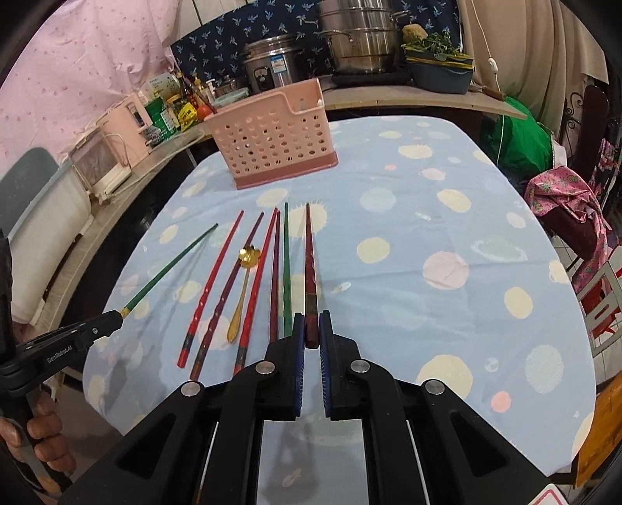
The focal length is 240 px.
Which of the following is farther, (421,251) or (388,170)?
(388,170)

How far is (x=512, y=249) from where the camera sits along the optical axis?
20.1 centimetres

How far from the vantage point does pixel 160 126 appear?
0.69 metres

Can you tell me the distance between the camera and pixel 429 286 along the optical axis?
0.675 feet

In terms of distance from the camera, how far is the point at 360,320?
8.07 inches

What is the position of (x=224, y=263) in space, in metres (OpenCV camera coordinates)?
(-0.112, 0.003, 0.293)

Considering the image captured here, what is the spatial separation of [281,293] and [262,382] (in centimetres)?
17.7

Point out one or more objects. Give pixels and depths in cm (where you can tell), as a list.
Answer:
- rice cooker (269,64): 67.2 cm
- dark red chopstick (310,264)

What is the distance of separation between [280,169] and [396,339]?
0.32 metres

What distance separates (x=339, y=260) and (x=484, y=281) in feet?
0.50

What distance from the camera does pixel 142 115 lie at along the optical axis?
0.55m

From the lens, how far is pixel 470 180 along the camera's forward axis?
0.29 meters

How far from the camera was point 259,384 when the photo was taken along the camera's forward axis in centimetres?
6.6

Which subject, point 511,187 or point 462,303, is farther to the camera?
point 511,187

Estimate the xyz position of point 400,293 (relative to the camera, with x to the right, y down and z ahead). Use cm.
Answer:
(8.1, 3.0, 21.0)

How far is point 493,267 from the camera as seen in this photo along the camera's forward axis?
0.20 meters

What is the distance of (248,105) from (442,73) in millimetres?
607
